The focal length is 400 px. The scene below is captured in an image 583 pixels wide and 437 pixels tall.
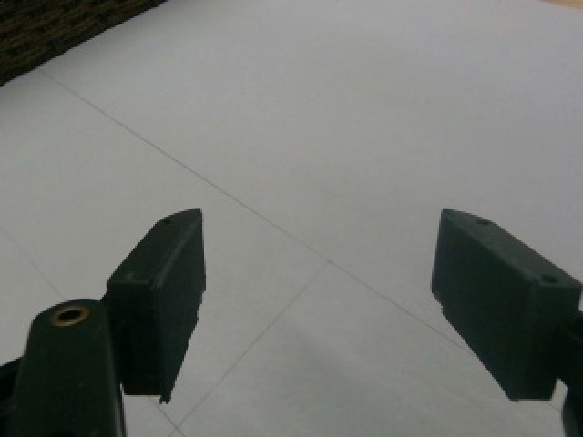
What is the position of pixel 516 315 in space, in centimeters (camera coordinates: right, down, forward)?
(4.0, 1.8, 7.2)

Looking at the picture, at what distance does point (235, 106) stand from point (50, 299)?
15.6 centimetres

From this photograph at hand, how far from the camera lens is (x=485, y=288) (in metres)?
0.080

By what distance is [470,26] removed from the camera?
0.996ft

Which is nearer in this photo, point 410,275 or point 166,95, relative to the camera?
point 410,275

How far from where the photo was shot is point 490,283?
0.256 feet

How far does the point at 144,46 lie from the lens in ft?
1.034

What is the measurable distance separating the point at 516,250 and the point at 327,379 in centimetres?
9.7

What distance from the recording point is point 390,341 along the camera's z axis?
16.0 cm

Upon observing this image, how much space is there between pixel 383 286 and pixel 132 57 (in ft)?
0.862

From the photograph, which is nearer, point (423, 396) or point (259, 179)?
point (423, 396)

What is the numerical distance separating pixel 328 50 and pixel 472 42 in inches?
4.12

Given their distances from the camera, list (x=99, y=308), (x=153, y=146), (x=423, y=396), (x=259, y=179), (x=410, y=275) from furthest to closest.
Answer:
1. (x=153, y=146)
2. (x=259, y=179)
3. (x=410, y=275)
4. (x=423, y=396)
5. (x=99, y=308)

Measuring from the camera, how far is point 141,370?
0.072 meters

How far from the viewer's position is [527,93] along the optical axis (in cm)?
25.0

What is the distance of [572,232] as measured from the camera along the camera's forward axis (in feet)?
0.610

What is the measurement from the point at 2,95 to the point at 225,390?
0.279 m

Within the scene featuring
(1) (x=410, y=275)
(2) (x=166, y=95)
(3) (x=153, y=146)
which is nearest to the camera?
(1) (x=410, y=275)

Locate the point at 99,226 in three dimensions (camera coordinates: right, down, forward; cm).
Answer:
(-10.1, 0.4, 20.5)

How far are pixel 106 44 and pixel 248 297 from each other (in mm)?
265

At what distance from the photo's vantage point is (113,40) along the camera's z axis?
12.74 inches

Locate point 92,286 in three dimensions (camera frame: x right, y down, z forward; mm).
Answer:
(-94, 32, 183)
